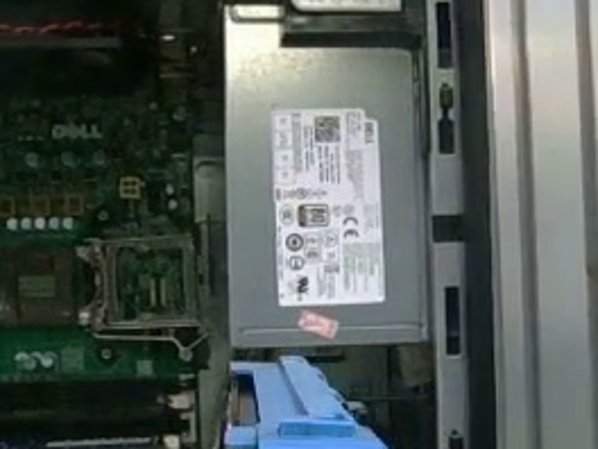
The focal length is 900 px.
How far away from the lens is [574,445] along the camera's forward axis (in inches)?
21.16

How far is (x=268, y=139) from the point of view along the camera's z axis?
35.7cm

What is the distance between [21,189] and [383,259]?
220 millimetres

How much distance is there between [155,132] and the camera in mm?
491

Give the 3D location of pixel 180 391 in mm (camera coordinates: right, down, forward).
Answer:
(-64, 89, 477)

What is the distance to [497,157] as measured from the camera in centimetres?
53.9

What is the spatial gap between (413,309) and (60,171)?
22.2 cm

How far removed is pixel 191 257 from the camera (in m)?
0.465

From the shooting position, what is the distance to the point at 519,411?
1.748ft

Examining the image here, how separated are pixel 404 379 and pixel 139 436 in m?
0.168

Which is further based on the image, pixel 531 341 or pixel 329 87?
pixel 531 341

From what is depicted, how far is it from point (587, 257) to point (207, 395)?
0.240 meters

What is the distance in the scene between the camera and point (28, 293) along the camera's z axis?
47.5cm

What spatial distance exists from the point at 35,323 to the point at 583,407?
321mm

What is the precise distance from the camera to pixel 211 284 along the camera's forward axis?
478mm

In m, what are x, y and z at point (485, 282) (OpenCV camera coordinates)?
(0.072, 0.023, 0.354)

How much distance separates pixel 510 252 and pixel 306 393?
39.9cm

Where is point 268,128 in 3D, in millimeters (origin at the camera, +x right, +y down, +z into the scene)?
(-12, -38, 358)

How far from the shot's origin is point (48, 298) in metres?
0.476
